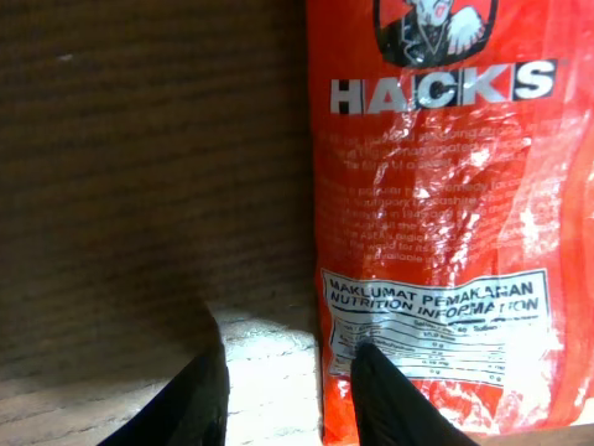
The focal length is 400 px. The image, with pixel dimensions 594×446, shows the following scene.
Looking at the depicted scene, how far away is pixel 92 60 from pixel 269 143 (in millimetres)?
36

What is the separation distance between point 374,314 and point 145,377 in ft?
0.180

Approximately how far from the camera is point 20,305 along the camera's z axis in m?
0.080

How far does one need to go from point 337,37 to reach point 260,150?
0.087 feet

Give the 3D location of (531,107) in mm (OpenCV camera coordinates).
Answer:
(43, -21, 74)

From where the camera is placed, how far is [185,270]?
0.087m

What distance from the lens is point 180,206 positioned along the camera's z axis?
3.27 inches

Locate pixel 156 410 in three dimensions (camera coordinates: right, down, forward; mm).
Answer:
(-23, 30, 63)

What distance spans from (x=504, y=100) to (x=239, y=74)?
49 millimetres

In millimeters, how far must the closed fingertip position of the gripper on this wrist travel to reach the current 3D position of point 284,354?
6

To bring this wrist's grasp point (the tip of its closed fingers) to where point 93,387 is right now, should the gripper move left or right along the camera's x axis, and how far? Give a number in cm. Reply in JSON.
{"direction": "left", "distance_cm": 4.3}

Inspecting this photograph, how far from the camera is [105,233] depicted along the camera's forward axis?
0.081 m

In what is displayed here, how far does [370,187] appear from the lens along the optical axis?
77mm

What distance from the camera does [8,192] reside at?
0.074 metres

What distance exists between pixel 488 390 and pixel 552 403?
1.9cm

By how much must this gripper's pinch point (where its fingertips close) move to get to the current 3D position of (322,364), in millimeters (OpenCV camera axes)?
(10, 2, 8)

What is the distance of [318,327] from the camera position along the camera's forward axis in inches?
3.99

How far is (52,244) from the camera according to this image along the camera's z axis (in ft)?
0.258

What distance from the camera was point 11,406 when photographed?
86 mm

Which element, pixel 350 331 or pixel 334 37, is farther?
pixel 350 331

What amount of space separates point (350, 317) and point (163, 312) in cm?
4.2

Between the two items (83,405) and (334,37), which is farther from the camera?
(83,405)

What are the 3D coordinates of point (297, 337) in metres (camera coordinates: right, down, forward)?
(0.000, 0.029, 0.100)
